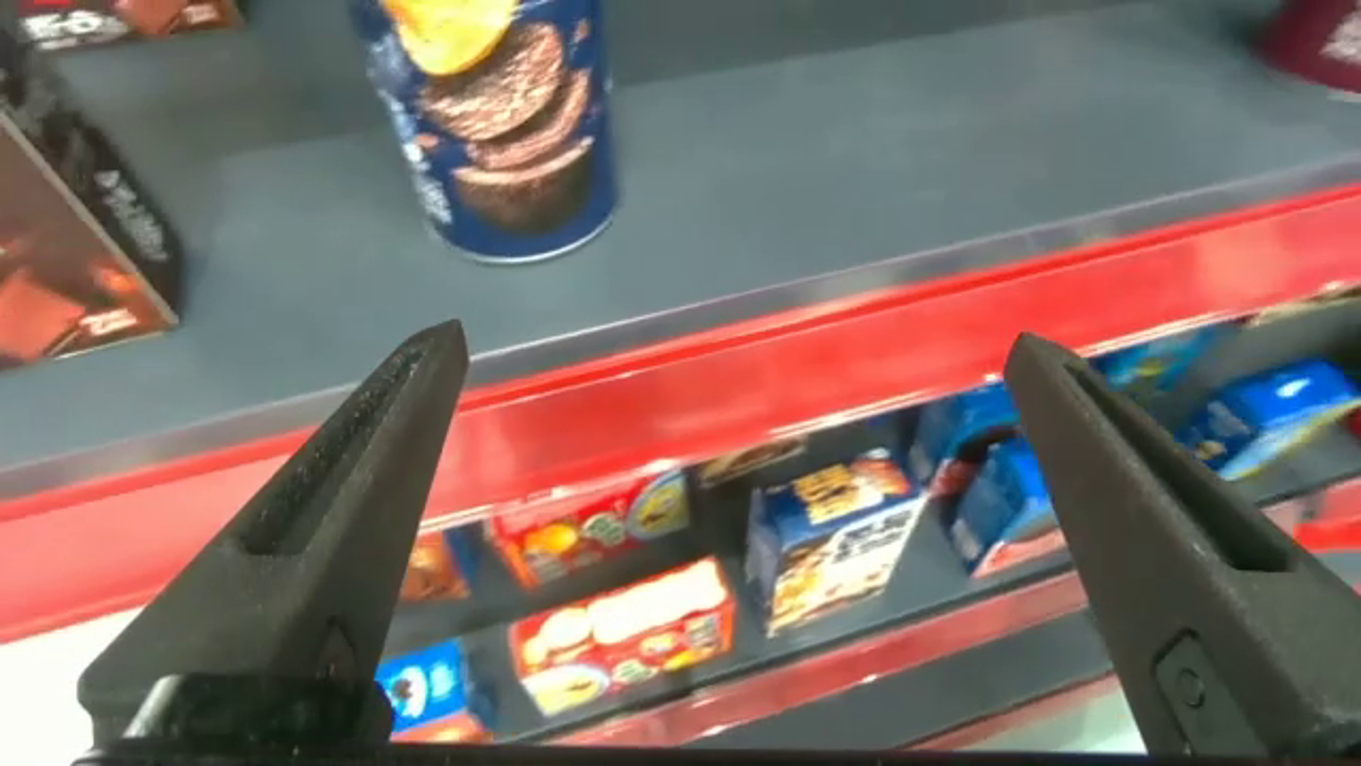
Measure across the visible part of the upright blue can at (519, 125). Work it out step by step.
Physical size ≈ 6.2 cm
Edges: (395, 134), (610, 120)
Size in the image = √((610 − 395)² + (134 − 120)²) = 215 px
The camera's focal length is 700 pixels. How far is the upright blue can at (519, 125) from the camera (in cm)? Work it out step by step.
Distance from the camera = focal length × physical size ÷ size in the image = 700 × 6.2 ÷ 215 = 20.2 cm
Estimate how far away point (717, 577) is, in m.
0.492
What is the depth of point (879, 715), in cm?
70.6
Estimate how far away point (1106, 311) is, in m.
0.245
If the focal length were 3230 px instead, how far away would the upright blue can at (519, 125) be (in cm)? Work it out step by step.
Distance from the camera = focal length × physical size ÷ size in the image = 3230 × 6.2 ÷ 215 = 93.1 cm
